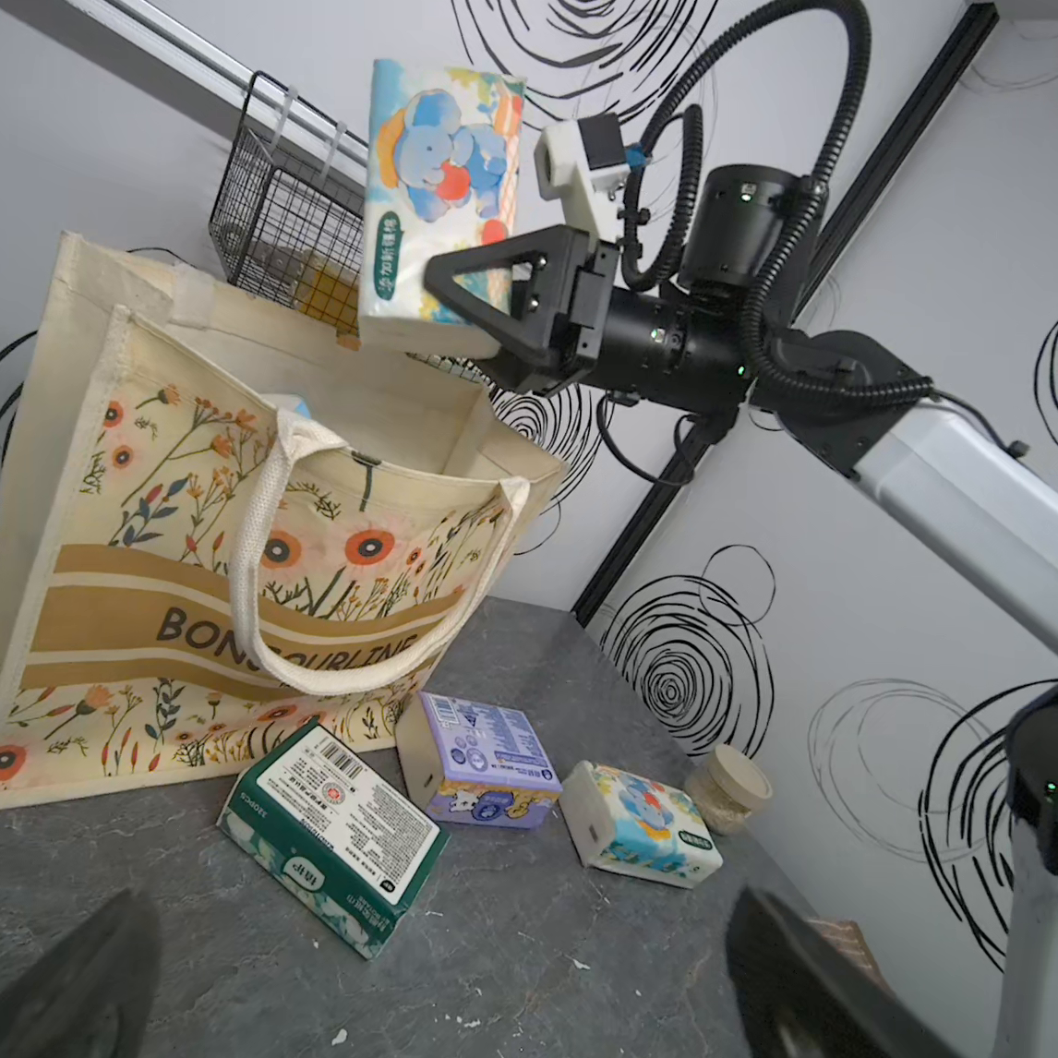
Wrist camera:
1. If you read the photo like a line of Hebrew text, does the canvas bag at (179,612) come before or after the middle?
After
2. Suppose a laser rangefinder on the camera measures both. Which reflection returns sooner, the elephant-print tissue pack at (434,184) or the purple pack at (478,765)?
The elephant-print tissue pack
